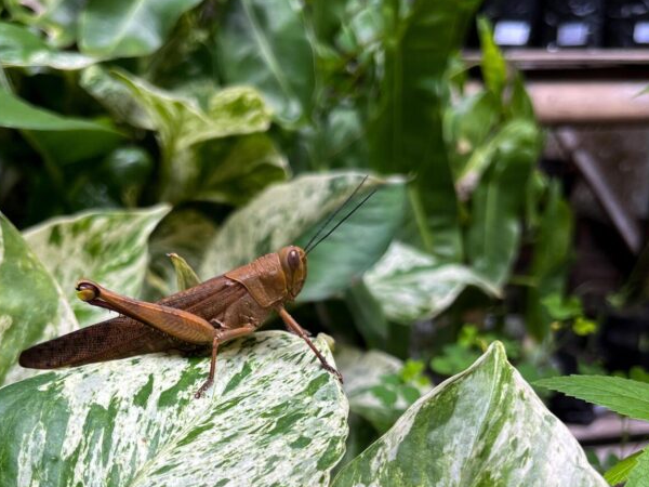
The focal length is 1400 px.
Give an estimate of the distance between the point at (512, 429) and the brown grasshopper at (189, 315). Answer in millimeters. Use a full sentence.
In the real scene, the point at (512, 429) and the brown grasshopper at (189, 315) are separated by 80 mm, point to point.
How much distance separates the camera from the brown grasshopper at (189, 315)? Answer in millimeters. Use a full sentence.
The range from the camera to the brown grasshopper at (189, 315) is 280 mm.
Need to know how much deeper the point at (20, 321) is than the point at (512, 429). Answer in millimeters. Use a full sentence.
From the camera, the point at (20, 321) is more distant than the point at (512, 429) by 53 mm.
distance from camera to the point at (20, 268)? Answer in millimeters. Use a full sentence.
From the look of it, the point at (20, 268) is 280 mm from the camera.
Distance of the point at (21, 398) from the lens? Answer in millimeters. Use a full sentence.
Seen from the camera, the point at (21, 398) lies at a depth of 253 mm.
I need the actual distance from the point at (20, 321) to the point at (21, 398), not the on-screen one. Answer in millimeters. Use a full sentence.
Taking depth into account, the point at (20, 321) and the point at (21, 398) are 32 mm apart.
